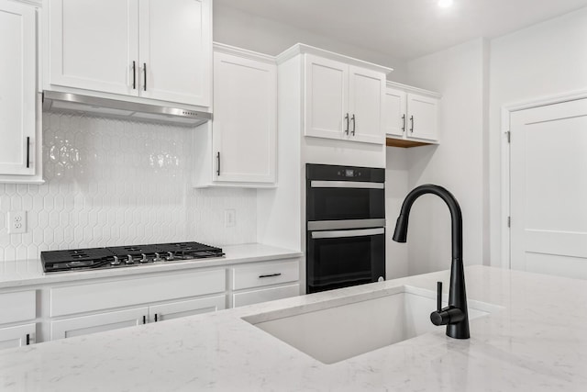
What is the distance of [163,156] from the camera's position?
2910 mm

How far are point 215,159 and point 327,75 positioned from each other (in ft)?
3.36

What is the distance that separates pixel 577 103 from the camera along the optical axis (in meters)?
3.16

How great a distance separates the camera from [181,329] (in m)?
1.07

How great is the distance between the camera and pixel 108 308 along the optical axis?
208cm

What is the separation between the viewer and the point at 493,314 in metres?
1.21

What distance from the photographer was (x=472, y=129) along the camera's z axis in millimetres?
3764

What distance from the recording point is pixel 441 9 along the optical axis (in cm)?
314

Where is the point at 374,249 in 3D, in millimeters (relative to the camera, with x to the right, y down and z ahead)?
(633, 415, 3111)

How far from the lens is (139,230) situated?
2.80 meters

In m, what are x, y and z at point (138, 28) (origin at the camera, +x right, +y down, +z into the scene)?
(-0.93, -1.01, 2.39)

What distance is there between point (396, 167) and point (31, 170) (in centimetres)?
336

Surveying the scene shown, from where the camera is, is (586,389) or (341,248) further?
(341,248)

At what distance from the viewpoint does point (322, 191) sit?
286 centimetres

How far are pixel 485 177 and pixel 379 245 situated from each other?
1.37 meters

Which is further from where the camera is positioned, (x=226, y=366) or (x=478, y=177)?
(x=478, y=177)

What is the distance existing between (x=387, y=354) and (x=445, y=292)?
678mm

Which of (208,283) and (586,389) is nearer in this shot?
(586,389)

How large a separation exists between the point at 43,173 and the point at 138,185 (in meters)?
0.57

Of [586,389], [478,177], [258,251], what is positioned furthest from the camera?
[478,177]

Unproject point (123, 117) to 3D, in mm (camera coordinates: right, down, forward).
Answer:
(-1138, -528, 2670)

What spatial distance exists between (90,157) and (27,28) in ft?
2.69

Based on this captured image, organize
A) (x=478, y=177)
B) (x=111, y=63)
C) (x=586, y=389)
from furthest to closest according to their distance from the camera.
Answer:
(x=478, y=177), (x=111, y=63), (x=586, y=389)
